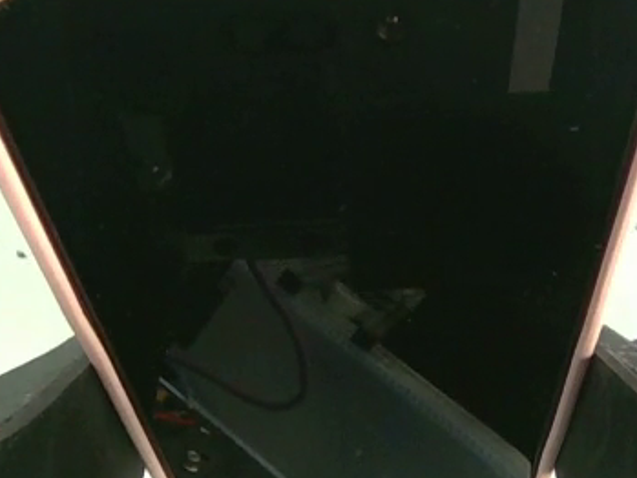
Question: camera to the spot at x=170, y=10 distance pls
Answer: 7.6cm

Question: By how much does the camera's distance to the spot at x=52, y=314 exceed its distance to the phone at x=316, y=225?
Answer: 22.2cm

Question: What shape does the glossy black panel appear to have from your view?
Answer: It looks like a flat panel with straight sides that narrow toward the bottom of the view.

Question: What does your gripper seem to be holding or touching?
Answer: It seems to be holding a flat, glossy black panel with pinkish edges between its dark fingers.

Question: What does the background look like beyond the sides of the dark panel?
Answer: A plain white surface

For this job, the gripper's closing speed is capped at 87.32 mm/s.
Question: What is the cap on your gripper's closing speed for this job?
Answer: The gripper's closing speed is capped at 87.32 mm/s.

